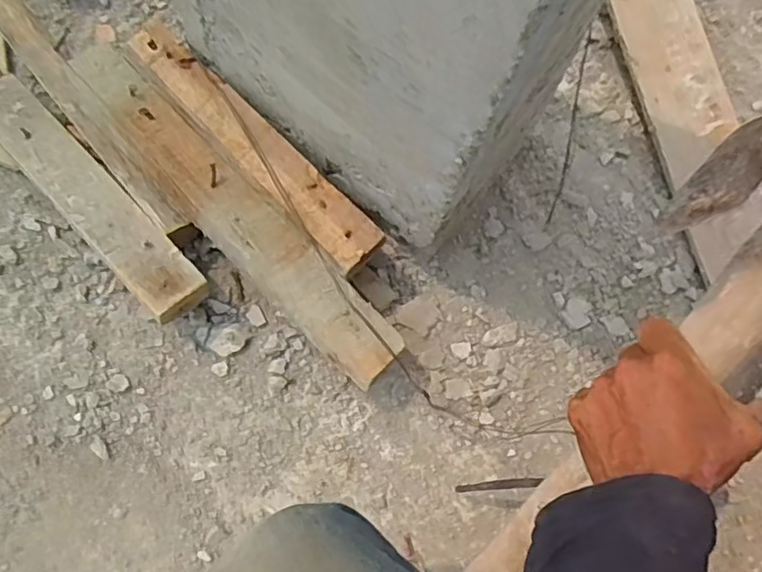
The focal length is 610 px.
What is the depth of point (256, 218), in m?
0.55
